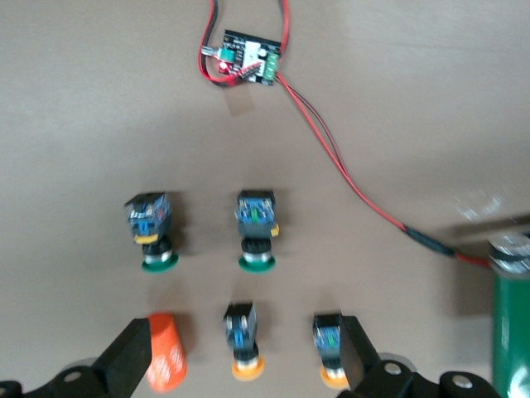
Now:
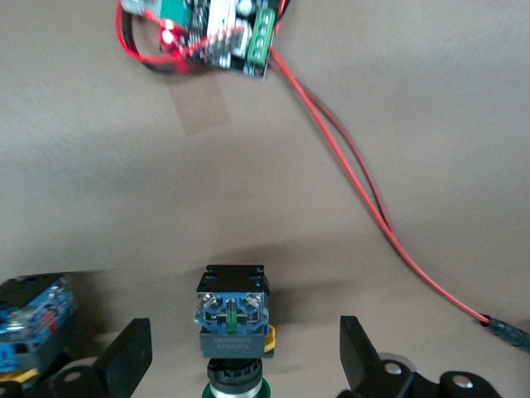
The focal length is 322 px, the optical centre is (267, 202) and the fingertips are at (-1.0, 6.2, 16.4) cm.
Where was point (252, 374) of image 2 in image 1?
[265, 247]
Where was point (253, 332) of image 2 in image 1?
[266, 223]
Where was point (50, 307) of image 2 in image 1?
[161, 207]
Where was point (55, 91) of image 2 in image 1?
[165, 93]
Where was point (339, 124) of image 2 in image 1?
[313, 110]
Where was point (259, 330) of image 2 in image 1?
[269, 223]
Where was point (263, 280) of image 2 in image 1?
[272, 196]
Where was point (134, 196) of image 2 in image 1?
[203, 149]
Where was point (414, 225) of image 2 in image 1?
[360, 170]
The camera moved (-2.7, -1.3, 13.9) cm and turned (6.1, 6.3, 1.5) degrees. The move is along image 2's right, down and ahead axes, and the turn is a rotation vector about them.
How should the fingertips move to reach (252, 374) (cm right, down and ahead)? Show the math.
Same point in image 1: (265, 247)
Lens distortion: small
Without the rotation = (265, 247) rotated by (-6.1, -6.3, -1.5) degrees = (231, 284)
Disparity in y = 284 - 374 = -90 px
Pixels from centre = 284 - 202 = 82 px
Depth = (focal length * move down - pixels from centre * move ahead) / disparity = (322 * (-1.3) - 82 * 13.9) / (-90) = (-418.6 - 1139.8) / (-90) = -1558.4 / (-90) = 17.3 cm
Right of the camera = (x - centre x) * depth / focal length = (252 - 267) * 17.3 / 322 = -0.8 cm
Down from the camera = (y - centre y) * depth / focal length = (374 - 202) * 17.3 / 322 = 9.2 cm
From the fingertips = (right, down, depth) - fingertips = (-0.8, 9.2, 17.3) - (-1.0, 6.2, 16.4) = (0.2, 3.0, 0.9) cm
Between the fingers? no
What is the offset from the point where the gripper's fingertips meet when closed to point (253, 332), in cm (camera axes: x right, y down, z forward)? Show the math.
Same point in image 1: (266, 223)
Lens distortion: small
Without the rotation = (266, 223) rotated by (-6.1, -6.3, -1.5) degrees = (231, 259)
Disparity in y = 259 - 332 = -73 px
Pixels from centre = 259 - 202 = 57 px
Depth = (focal length * move down - pixels from centre * move ahead) / disparity = (322 * (-1.3) - 57 * 13.9) / (-73) = (-418.6 - 792.3) / (-73) = -1210.9 / (-73) = 16.6 cm
Right of the camera = (x - centre x) * depth / focal length = (253 - 267) * 16.6 / 322 = -0.7 cm
Down from the camera = (y - centre y) * depth / focal length = (332 - 202) * 16.6 / 322 = 6.7 cm
From the fingertips = (right, down, depth) - fingertips = (-0.7, 6.7, 16.6) - (-1.0, 6.2, 16.4) = (0.3, 0.5, 0.2) cm
Between the fingers? yes
